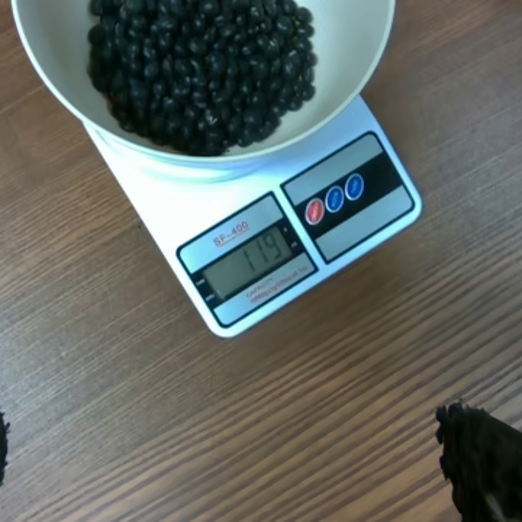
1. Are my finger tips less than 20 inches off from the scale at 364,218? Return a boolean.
true
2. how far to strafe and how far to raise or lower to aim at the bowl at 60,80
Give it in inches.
To center the bowl at 60,80 on the tool axis, the gripper moves 3.0 inches left and 2.1 inches up.
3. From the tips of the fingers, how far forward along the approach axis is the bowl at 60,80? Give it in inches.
The gripper's remaining advance to be level with the bowl at 60,80 is 6.0 inches.
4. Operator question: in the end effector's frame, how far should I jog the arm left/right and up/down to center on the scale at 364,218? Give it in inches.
To center the scale at 364,218 on the tool axis, the gripper moves 3.1 inches right and 1.2 inches down.
